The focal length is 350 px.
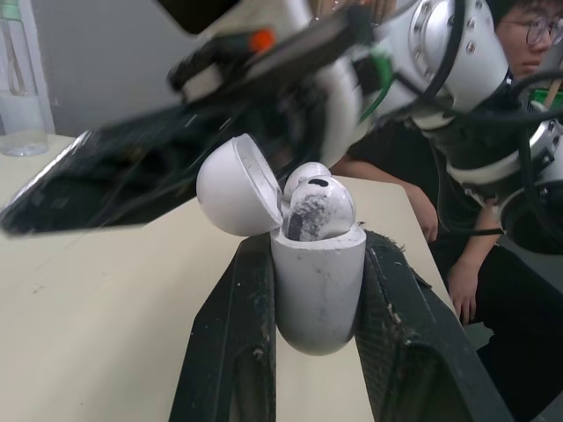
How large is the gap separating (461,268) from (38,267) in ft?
3.030

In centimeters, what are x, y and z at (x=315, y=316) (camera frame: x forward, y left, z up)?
(7.2, -0.7, -2.2)

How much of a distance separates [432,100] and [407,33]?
0.039 meters

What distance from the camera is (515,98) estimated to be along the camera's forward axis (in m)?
0.206

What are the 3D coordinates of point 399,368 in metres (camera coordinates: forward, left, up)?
(0.060, -0.021, -0.028)

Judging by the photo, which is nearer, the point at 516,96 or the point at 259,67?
the point at 259,67

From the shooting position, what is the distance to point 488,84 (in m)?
0.198

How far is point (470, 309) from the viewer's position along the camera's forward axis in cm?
89.0

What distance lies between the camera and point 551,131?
0.221 m

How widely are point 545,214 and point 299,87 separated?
209 millimetres

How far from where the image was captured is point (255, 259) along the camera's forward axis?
2.94 inches

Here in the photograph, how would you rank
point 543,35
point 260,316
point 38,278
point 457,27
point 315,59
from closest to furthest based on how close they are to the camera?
1. point 260,316
2. point 315,59
3. point 457,27
4. point 38,278
5. point 543,35

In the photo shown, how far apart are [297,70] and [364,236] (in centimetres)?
5.9

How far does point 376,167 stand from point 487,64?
69.7 cm

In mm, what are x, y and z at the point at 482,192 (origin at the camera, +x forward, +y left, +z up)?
(255, -152, 14)

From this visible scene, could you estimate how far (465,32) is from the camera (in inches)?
7.10

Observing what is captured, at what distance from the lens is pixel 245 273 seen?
71mm

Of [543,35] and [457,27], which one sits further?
[543,35]

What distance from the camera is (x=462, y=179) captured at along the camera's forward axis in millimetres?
255

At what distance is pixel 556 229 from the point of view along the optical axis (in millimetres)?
227

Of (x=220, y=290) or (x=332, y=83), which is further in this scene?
(x=332, y=83)

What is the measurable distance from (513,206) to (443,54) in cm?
12.8

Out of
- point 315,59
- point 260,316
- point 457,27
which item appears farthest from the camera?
point 457,27
